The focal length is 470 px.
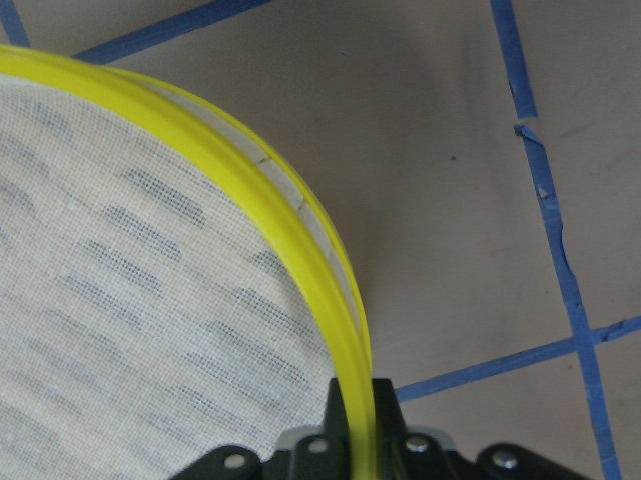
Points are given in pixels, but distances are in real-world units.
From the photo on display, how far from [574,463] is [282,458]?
25.3 centimetres

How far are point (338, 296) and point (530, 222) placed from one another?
0.576ft

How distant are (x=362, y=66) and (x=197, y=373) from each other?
17.0 cm

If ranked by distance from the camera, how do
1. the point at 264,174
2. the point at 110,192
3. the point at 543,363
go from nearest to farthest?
the point at 264,174 → the point at 110,192 → the point at 543,363

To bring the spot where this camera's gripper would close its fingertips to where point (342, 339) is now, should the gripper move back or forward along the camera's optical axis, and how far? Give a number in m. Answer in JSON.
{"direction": "back", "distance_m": 0.039}

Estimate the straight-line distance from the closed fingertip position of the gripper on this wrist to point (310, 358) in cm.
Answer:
2.5

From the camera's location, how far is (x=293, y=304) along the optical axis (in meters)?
0.148

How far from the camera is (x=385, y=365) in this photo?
0.277m

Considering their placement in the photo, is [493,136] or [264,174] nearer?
[264,174]

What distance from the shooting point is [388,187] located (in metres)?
0.254

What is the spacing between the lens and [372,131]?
24.8 centimetres

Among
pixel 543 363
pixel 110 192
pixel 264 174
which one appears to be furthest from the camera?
pixel 543 363

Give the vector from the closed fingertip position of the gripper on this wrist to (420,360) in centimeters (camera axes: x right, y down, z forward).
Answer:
(4.6, 1.4, 11.6)

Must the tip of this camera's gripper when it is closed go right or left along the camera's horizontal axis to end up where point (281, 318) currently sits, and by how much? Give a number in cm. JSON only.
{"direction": "left", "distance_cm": 2.5}

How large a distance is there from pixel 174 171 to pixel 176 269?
0.109ft

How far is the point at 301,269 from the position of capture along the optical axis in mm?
117

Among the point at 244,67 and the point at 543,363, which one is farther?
the point at 543,363

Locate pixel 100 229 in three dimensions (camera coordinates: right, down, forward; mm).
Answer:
(-72, -3, 150)

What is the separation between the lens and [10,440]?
0.166 m

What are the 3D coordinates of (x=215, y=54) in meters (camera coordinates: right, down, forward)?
(-0.055, -0.096, 0.242)

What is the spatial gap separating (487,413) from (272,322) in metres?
0.190

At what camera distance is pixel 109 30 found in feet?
0.789

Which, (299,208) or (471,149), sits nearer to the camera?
(299,208)

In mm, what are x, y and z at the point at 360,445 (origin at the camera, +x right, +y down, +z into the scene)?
(10, 56, 127)

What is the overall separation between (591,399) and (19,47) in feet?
1.253

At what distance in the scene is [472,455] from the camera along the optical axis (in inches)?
11.38

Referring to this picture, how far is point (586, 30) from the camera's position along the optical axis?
9.19 inches
